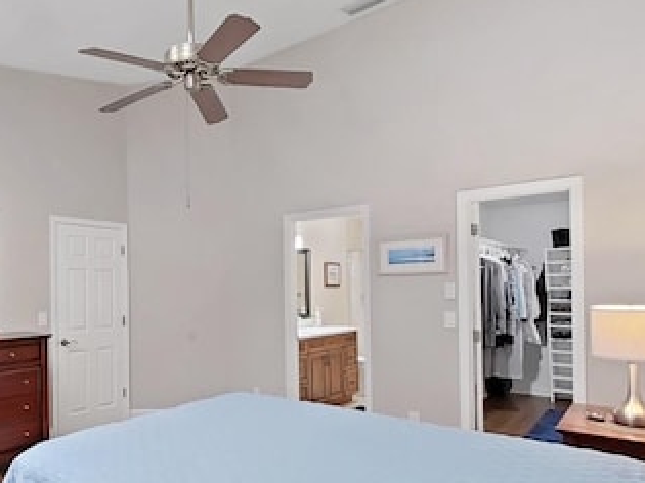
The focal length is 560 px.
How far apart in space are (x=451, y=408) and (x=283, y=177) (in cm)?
216

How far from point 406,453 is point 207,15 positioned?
3022 millimetres

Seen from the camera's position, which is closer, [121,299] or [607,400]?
[607,400]

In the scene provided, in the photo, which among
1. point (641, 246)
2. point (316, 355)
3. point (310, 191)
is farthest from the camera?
point (316, 355)

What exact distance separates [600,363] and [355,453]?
204 centimetres

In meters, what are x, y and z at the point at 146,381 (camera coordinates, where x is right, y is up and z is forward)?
(-1.69, -1.34, 5.04)

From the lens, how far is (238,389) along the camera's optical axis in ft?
15.8

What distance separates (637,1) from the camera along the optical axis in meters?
3.59

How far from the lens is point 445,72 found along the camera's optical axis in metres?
4.11

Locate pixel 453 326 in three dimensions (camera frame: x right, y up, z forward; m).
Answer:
(0.81, -0.58, 4.00)

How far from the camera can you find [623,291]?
3.53 metres

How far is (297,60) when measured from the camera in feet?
15.4

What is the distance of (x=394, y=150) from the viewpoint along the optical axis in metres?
4.28

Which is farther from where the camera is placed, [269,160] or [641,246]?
[269,160]

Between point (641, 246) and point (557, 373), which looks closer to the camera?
point (641, 246)

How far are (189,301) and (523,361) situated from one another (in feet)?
12.5

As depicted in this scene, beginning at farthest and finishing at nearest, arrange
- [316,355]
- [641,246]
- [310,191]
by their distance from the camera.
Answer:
1. [316,355]
2. [310,191]
3. [641,246]

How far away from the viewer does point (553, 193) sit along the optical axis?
3.78 meters

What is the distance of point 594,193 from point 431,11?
1.59 metres

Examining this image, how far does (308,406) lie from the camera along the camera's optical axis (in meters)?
2.83

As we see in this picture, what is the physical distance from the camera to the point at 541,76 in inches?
150

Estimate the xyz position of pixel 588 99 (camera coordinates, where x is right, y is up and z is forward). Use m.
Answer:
(1.41, 0.77, 3.68)

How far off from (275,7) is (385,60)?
90 cm
